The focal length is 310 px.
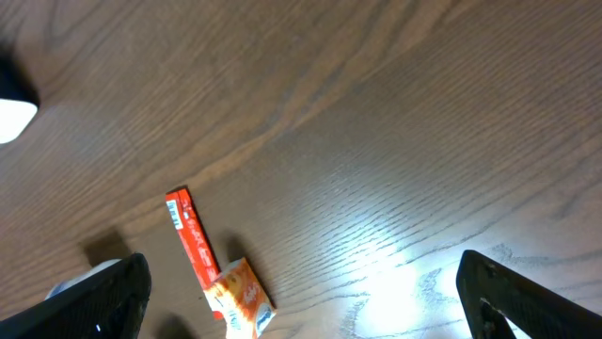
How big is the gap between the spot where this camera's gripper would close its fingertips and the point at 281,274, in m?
0.248

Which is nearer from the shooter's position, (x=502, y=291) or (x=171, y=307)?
(x=502, y=291)

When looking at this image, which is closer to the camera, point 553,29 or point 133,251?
point 553,29

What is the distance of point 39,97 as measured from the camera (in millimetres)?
373

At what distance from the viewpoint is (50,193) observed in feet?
1.329

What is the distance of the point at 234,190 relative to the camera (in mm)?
321

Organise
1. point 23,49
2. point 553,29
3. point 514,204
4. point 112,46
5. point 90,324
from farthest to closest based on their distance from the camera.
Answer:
point 23,49 → point 112,46 → point 514,204 → point 553,29 → point 90,324

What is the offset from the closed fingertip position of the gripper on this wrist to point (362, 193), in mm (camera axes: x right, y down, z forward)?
(60, -11, 188)

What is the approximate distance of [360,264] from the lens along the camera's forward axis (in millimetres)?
299

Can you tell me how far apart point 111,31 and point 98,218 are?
0.229m

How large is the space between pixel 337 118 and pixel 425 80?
0.257 feet

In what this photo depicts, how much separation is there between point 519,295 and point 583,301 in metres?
0.271

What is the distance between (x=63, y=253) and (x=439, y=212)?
48.8 centimetres

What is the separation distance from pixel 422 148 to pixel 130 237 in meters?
0.355

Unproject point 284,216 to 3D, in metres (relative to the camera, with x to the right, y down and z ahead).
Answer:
(-0.014, 0.049, 0.311)

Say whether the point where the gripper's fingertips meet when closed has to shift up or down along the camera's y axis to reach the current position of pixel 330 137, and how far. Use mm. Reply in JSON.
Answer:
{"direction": "up", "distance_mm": 62}

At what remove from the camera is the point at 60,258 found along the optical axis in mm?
428

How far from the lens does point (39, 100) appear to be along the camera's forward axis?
374 mm

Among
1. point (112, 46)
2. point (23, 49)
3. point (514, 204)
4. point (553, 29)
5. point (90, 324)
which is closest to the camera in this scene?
point (90, 324)

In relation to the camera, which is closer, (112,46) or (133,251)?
(112,46)

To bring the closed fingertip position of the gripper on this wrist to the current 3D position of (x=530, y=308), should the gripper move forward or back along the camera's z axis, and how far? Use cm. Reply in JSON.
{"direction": "back", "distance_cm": 2.9}

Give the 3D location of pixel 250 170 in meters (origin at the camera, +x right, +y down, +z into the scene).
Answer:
(-0.048, 0.003, 0.311)

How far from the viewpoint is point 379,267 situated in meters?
0.295

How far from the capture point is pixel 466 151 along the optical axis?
250 millimetres

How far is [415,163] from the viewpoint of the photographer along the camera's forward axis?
263 millimetres

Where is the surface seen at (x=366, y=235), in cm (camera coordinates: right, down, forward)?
(6.5, 6.4, 29.1)

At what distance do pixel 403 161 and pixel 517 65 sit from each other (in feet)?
0.359
